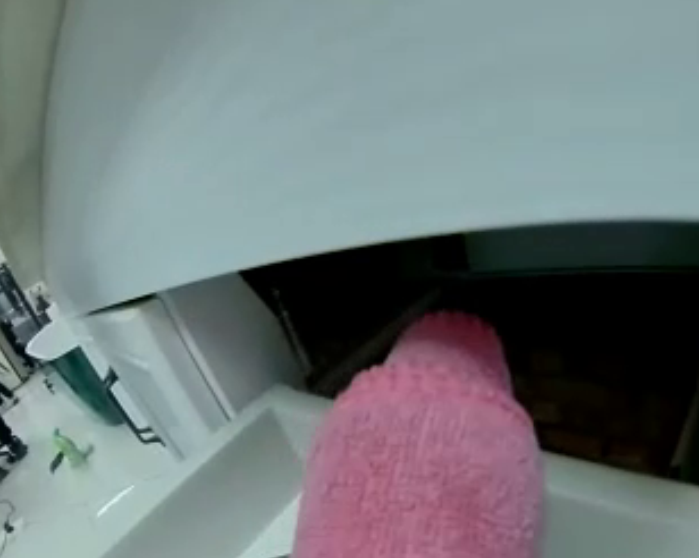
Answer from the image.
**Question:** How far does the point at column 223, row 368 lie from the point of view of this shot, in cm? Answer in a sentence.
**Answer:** The estimated depth of the point at column 223, row 368 from the camera is 16.8 centimeters.

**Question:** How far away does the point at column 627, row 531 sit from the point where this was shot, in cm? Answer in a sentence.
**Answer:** The estimated depth of the point at column 627, row 531 from the camera is 5.9 centimeters.

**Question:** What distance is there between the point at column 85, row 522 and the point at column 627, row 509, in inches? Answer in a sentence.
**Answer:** The point at column 85, row 522 and the point at column 627, row 509 sit about 65.9 inches from each other.

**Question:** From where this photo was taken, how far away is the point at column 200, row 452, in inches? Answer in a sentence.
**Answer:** From where the picture was taken, the point at column 200, row 452 is about 5.3 inches away.

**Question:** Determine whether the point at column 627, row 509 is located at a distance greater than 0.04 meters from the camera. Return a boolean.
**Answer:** true

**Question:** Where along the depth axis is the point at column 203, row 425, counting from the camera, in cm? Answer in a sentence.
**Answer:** The z-distance from the camera to the point at column 203, row 425 is 16.9 centimeters.

